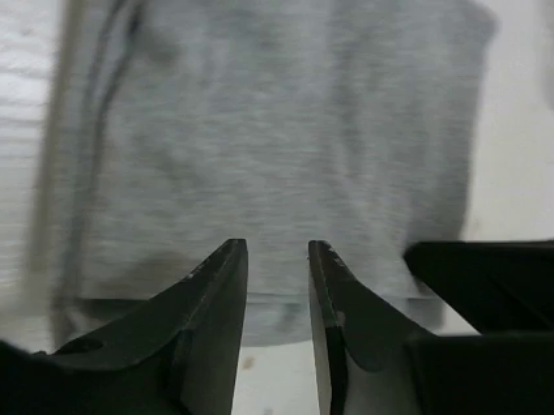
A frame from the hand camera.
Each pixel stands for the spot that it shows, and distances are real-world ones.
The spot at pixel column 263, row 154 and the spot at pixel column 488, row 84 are 24.9cm apart.
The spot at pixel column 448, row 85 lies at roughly 25.8cm from the camera.
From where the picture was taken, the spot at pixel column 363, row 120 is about 22.0cm away.
